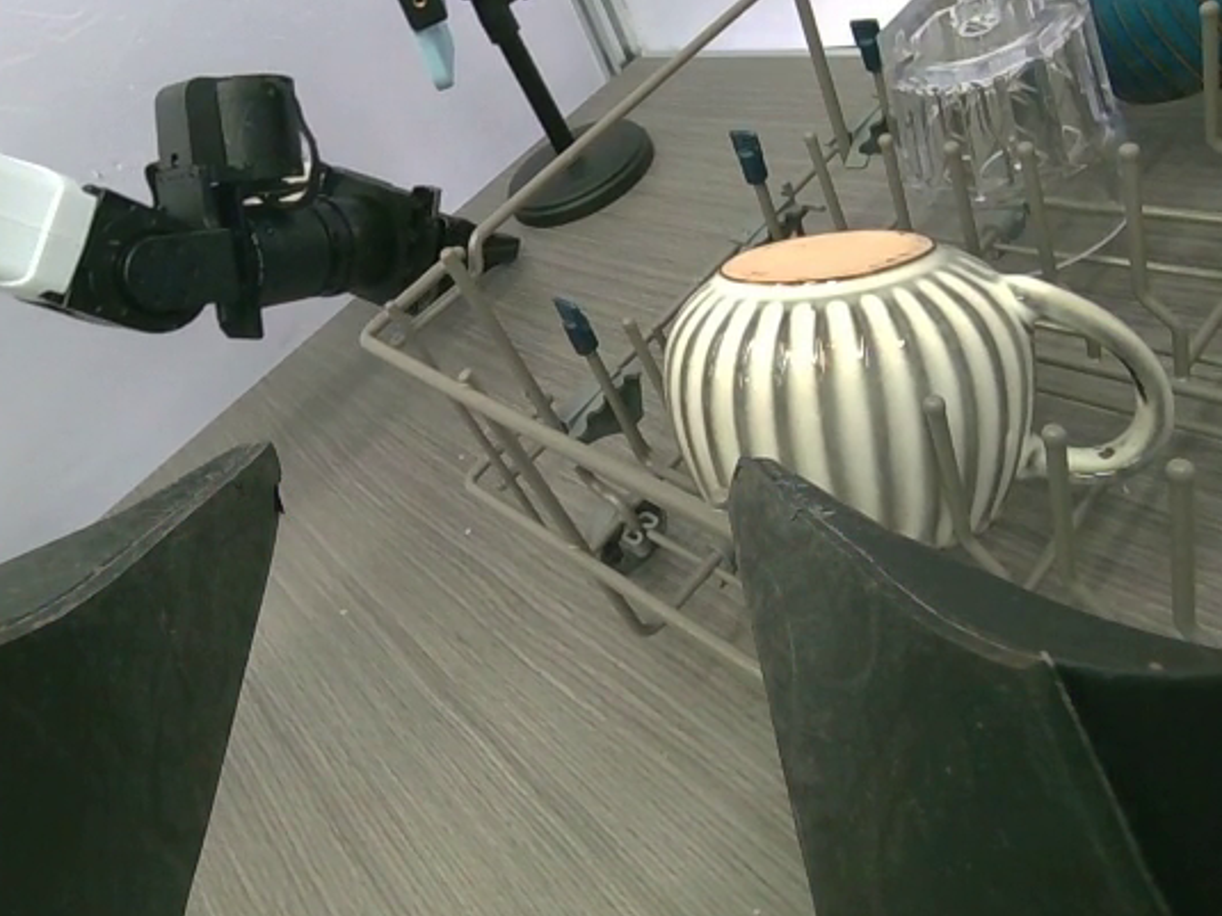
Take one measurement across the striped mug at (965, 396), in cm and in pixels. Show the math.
Real size ≈ 12.9 cm
Edge pixels: (667, 341), (1170, 435)
Size in pixels = √((1170 − 667)² + (435 − 341)²) = 512 px
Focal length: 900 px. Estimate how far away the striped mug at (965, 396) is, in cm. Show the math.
Depth = focal length × real size ÷ size in pixels = 900 × 12.9 ÷ 512 = 22.7 cm
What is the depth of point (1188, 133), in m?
0.390
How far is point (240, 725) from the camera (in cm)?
41.4
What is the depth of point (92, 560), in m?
0.094
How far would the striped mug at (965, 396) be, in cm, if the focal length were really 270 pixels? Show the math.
Depth = focal length × real size ÷ size in pixels = 270 × 12.9 ÷ 512 = 6.8 cm
